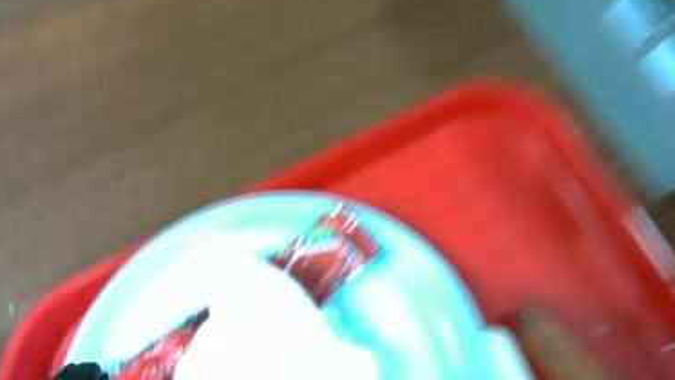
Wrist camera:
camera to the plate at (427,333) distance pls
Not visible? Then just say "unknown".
26.9 cm

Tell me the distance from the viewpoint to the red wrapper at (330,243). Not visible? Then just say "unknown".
27.8 cm

